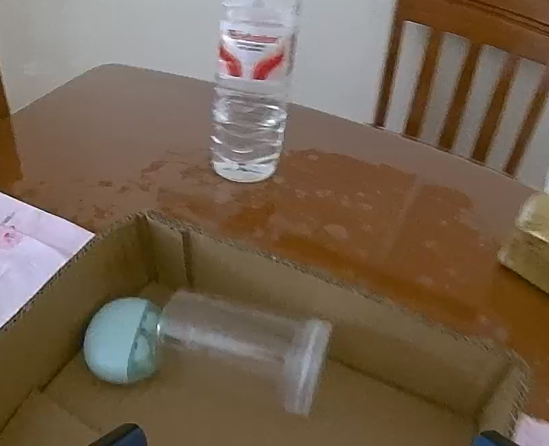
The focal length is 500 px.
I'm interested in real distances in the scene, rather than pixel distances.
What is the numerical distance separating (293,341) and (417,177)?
0.296 meters

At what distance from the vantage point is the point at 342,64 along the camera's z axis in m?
1.197

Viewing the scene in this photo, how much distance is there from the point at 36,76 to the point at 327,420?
1834 mm

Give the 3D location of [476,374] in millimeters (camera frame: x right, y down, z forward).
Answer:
(111, 81, 252)

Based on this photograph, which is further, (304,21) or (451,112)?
(304,21)

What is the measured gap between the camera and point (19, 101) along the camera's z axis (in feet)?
5.974

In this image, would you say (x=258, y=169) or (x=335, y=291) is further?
(x=258, y=169)

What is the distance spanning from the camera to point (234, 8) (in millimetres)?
373

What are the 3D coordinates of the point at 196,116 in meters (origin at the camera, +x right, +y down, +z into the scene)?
(-0.088, -0.122, 0.559)

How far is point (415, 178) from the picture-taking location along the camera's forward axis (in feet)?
1.605

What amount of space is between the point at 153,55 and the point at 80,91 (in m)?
0.886

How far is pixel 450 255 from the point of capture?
0.406 meters

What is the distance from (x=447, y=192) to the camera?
18.78 inches

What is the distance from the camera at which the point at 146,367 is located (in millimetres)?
273

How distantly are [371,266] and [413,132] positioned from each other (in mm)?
818

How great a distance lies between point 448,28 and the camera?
38.51 inches

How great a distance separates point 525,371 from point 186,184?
0.331 meters

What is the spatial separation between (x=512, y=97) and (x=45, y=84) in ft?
5.071

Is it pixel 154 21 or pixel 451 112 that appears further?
pixel 154 21

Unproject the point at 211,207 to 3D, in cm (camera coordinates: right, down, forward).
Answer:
(-5.5, -1.4, 43.4)

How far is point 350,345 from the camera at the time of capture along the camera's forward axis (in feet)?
0.940

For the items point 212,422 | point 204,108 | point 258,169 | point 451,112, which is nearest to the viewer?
point 212,422

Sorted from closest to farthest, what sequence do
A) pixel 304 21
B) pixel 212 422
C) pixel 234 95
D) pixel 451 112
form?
pixel 212 422, pixel 234 95, pixel 451 112, pixel 304 21
